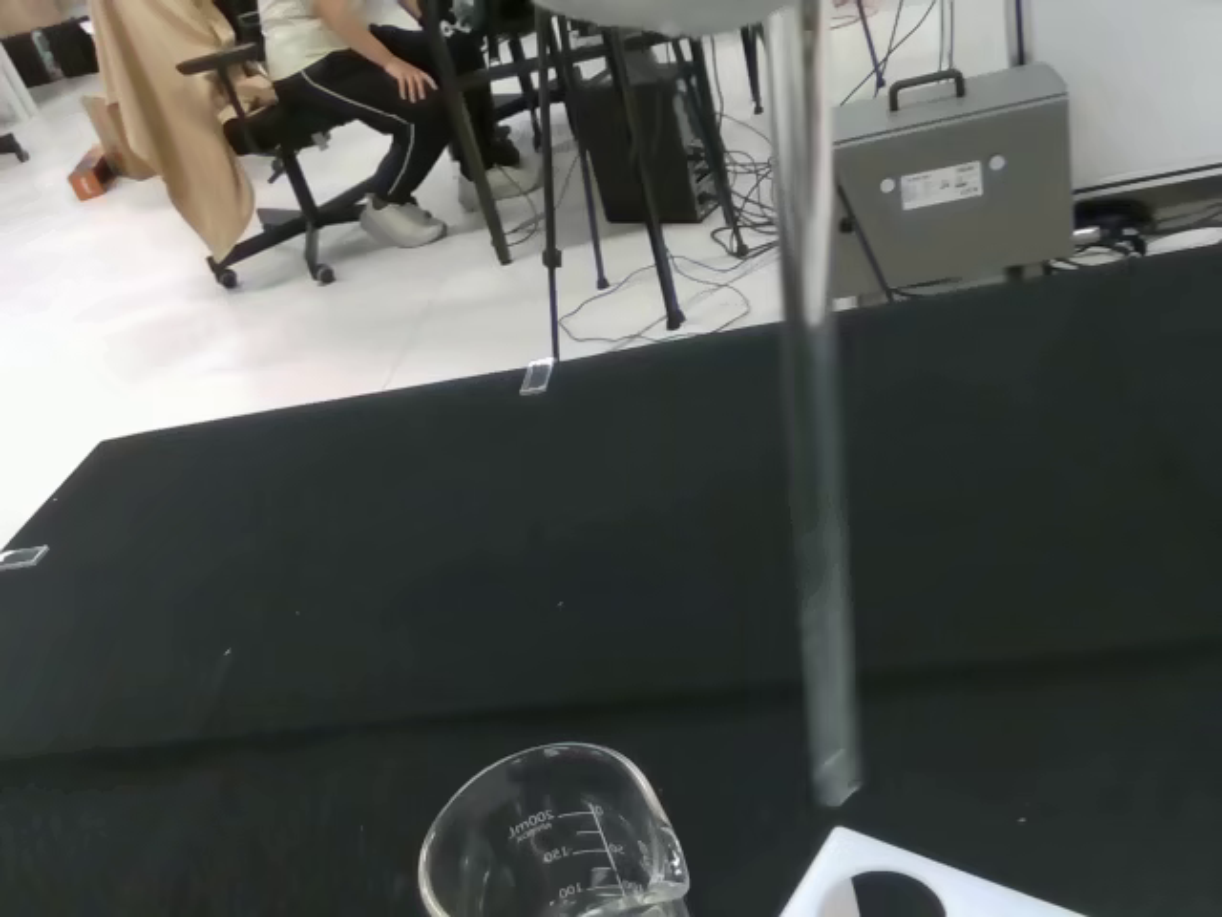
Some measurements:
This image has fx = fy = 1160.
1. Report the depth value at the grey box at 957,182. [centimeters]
212.6 cm
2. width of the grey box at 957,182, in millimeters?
389 mm
